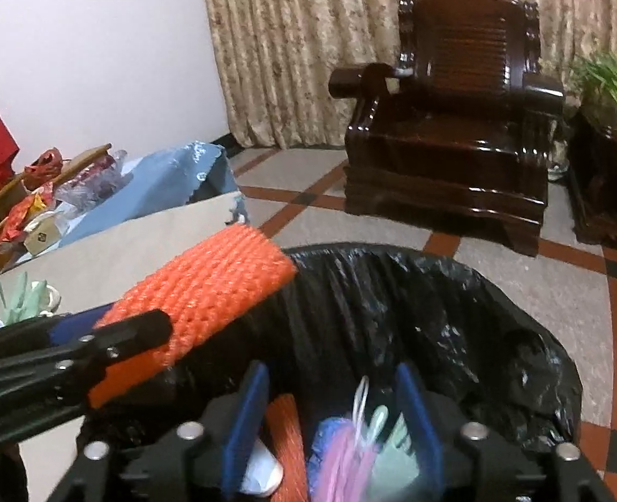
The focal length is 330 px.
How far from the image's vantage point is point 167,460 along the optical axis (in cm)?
6.1

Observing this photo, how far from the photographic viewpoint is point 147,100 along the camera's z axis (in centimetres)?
191.9

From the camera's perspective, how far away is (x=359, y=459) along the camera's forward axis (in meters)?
0.23

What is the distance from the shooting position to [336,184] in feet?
5.51

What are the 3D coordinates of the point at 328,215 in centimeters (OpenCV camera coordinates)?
(8.4, -15.6, 143.4)

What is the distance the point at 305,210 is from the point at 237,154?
1.29 m

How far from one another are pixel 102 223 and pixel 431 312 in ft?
2.32

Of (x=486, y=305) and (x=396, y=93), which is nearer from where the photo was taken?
(x=486, y=305)

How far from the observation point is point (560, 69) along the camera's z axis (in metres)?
1.03

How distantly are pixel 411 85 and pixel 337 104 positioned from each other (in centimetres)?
70.2

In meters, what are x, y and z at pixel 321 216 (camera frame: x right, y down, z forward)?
(0.054, -0.152, 1.437)

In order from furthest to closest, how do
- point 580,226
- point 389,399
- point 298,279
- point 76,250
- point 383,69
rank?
point 383,69
point 580,226
point 76,250
point 298,279
point 389,399

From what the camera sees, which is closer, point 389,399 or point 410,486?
point 410,486

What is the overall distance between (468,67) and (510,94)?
23.1cm

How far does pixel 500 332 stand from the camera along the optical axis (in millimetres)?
198

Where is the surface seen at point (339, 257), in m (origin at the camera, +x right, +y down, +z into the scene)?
(0.029, 0.006, 0.315)

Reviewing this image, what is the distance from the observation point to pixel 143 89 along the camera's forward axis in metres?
1.86

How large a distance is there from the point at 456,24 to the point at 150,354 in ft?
5.65

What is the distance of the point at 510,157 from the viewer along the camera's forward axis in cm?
87.5

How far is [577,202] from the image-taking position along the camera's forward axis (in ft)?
3.40

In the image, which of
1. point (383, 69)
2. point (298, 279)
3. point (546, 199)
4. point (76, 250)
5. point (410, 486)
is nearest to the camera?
point (410, 486)

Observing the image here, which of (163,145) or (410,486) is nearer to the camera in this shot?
(410,486)

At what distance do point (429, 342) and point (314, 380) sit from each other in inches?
4.89
